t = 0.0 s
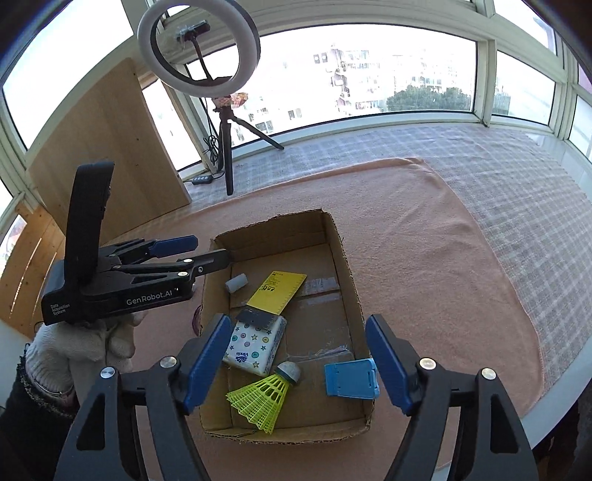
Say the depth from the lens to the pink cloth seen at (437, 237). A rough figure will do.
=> Approximately 30 cm
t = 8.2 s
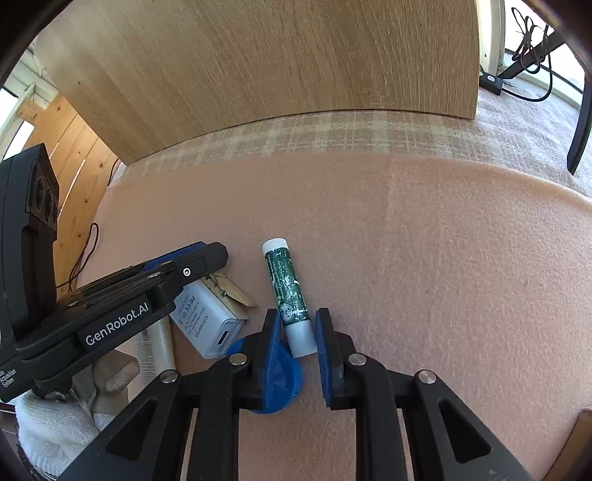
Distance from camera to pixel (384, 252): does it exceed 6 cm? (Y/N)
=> Y
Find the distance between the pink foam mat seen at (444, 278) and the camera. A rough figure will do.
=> Approximately 11 cm
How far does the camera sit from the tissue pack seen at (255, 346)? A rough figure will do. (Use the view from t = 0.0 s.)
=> Approximately 24 cm
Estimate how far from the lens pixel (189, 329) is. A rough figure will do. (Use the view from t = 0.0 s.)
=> Approximately 31 cm
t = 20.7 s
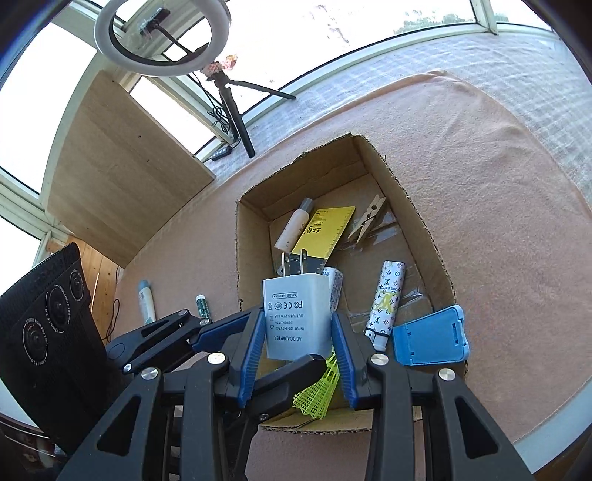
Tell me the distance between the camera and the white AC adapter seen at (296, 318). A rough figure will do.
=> Approximately 11 cm
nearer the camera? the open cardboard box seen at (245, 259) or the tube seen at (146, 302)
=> The open cardboard box
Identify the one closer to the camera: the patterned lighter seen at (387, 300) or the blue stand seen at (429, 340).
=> The blue stand
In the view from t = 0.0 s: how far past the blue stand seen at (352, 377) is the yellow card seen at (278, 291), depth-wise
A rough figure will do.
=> Approximately 11 cm
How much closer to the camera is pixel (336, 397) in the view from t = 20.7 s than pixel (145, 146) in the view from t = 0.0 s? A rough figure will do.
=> 20 cm
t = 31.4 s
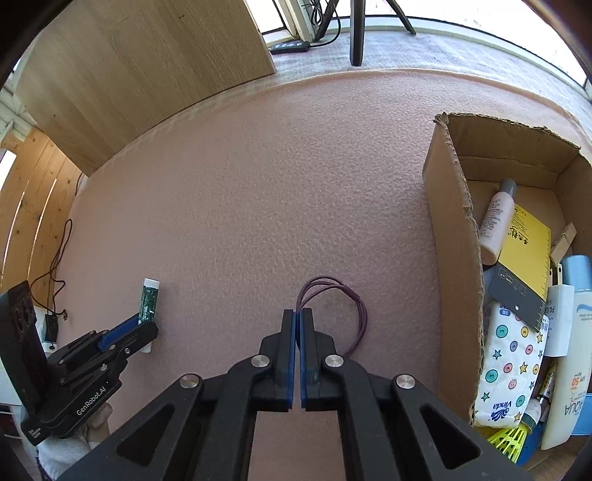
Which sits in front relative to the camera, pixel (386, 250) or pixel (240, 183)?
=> Pixel (386, 250)
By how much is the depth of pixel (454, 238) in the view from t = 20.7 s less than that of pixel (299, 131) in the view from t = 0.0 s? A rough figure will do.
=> 37 cm
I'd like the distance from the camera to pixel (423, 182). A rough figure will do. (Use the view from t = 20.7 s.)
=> Approximately 22 cm
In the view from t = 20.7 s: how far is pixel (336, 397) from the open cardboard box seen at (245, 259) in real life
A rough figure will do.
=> Approximately 17 cm
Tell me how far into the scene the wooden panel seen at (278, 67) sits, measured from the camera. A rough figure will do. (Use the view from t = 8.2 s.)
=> Approximately 14 cm
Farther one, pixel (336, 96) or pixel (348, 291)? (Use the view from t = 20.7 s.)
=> Pixel (336, 96)
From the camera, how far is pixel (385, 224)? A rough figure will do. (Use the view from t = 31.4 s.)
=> Approximately 15 cm
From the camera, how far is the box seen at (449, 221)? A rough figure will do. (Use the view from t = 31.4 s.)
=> Approximately 10 cm
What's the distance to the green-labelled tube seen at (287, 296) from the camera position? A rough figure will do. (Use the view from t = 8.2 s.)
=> Approximately 12 cm
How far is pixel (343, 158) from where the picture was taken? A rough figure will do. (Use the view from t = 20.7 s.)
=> Approximately 24 cm
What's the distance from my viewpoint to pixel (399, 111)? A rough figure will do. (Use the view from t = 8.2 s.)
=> Approximately 15 cm
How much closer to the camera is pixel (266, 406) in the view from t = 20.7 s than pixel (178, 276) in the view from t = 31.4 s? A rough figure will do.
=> 11 cm
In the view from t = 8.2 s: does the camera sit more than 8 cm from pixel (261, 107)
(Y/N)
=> Y
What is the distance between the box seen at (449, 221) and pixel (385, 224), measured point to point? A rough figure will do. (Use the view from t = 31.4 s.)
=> Approximately 5 cm
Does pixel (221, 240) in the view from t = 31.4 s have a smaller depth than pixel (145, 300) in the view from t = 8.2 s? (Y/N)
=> N
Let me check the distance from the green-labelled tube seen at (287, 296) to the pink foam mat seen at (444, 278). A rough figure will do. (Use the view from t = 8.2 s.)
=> Approximately 9 cm
